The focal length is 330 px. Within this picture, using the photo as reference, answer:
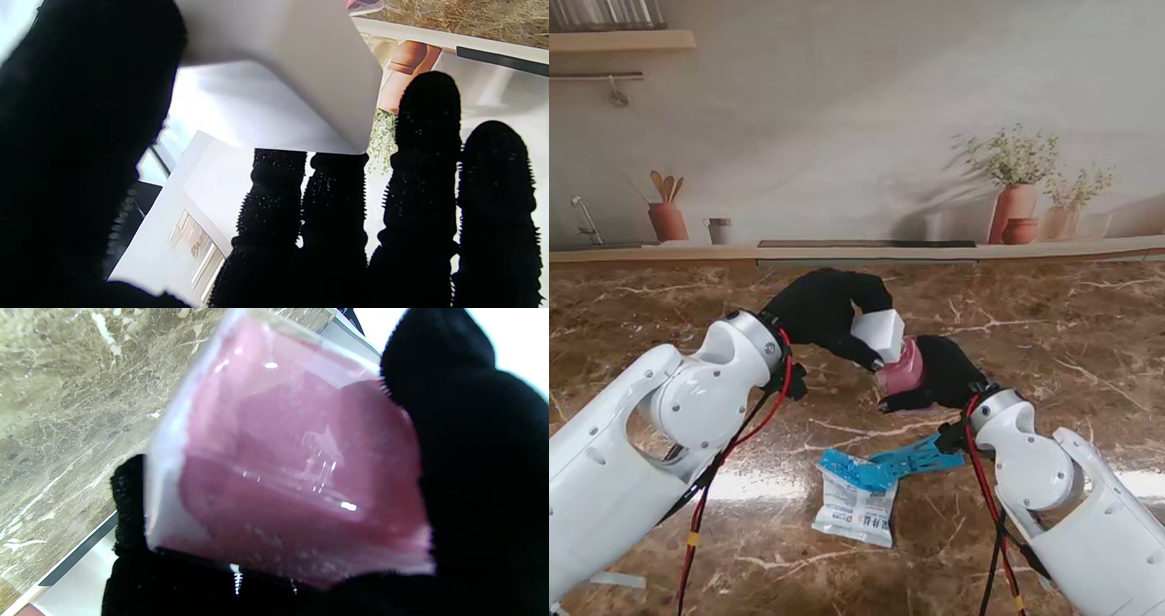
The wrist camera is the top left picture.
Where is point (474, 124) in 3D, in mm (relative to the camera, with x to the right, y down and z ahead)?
(348, -51, 542)

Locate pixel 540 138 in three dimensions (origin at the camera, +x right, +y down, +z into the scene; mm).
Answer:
(408, -23, 467)

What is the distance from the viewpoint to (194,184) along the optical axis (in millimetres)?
1108

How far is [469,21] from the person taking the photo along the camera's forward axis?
451 mm

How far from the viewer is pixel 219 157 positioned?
3.484ft

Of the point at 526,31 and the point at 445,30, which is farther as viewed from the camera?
the point at 445,30

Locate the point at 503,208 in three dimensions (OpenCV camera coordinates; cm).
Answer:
(6.1, 1.5, 8.3)

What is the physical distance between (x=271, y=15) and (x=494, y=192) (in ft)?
0.242

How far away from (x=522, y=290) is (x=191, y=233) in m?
1.010

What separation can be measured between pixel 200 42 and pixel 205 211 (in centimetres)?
97.3

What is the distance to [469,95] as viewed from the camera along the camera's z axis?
56.0cm

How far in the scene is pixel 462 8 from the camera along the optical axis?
432 millimetres

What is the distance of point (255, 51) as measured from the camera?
72 millimetres

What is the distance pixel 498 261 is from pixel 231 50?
0.086 m

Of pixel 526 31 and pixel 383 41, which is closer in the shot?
pixel 526 31

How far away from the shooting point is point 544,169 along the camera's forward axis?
454mm

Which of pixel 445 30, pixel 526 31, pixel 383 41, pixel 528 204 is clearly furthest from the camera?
pixel 383 41

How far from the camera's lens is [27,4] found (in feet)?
10.228

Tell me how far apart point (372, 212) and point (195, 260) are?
55.7 centimetres

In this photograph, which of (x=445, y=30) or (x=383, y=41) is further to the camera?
(x=383, y=41)

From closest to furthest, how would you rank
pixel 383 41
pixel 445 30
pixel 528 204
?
pixel 528 204 < pixel 445 30 < pixel 383 41

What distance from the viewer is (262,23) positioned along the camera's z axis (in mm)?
73
